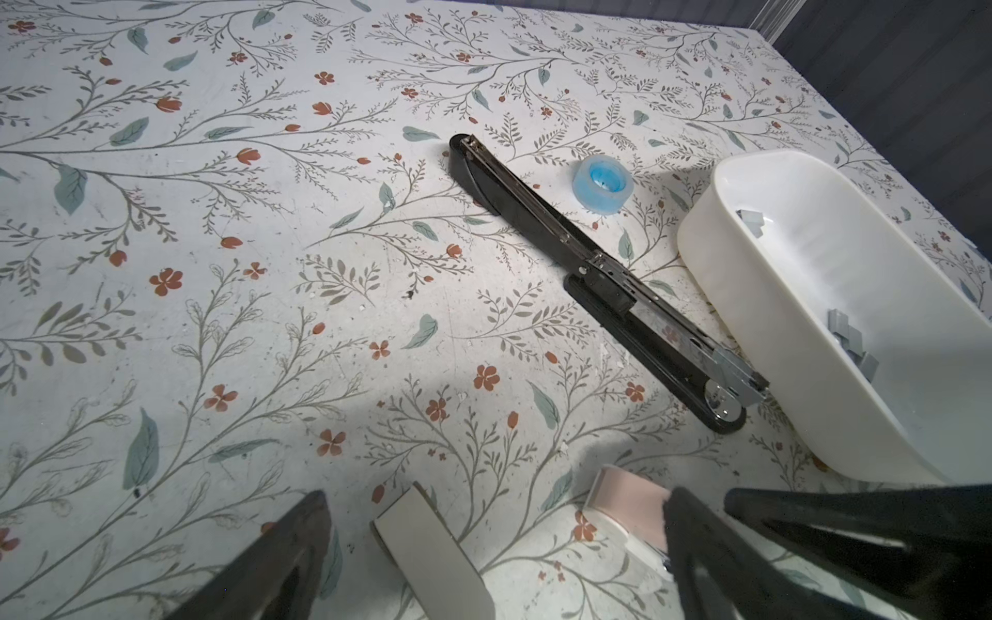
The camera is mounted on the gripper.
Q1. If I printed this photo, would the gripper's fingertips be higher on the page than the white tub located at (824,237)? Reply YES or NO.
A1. NO

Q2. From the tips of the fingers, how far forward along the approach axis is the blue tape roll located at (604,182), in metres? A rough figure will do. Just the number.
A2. 0.28

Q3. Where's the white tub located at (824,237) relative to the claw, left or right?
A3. right

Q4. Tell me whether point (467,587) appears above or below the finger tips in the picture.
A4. below

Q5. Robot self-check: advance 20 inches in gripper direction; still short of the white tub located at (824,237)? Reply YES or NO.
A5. NO

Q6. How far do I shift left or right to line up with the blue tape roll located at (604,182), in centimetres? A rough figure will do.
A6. right by 11

